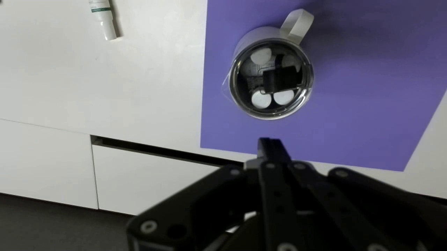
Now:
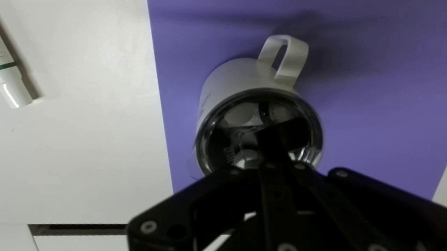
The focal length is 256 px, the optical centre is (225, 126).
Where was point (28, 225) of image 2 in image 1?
[90, 135]
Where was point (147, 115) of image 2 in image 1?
[192, 62]
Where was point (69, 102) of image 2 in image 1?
[140, 43]
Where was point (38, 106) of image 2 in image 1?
[118, 43]
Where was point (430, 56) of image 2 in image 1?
[416, 45]
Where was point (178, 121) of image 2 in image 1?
[214, 69]
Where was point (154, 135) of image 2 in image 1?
[195, 78]
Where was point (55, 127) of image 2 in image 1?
[126, 60]
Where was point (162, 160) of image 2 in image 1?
[197, 99]
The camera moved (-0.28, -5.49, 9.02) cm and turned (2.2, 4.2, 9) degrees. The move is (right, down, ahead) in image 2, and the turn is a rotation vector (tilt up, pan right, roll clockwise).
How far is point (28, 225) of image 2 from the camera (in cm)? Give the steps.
Match in image 1: (90, 135)
Lens distortion: small
Corrected for the turn = (90, 135) rotated by (-2.2, -4.2, -9) degrees = (69, 169)
Parallax in y = 169 - 225 = -56 px
Pixels from centre = 169 - 126 = 43 px
Depth = (focal length * move down - pixels from centre * move ahead) / parallax = (256 * (-5.49) - 43 * 9.02) / (-56) = (-1405.44 - 387.86) / (-56) = -1793.3 / (-56) = 32.0 cm
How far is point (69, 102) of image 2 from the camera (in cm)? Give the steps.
Match in image 1: (140, 43)
Lens distortion: small
Corrected for the turn = (140, 43) rotated by (-2.2, -4.2, -9) degrees = (108, 67)
Parallax in x = 108 - 69 = 39 px
Pixels from centre = 108 - 225 = -117 px
Depth = (focal length * move right - pixels from centre * move ahead) / parallax = (256 * (-0.28) - (-117) * 9.02) / 39 = (-71.68 - (-1055.34)) / 39 = 983.66 / 39 = 25.2 cm
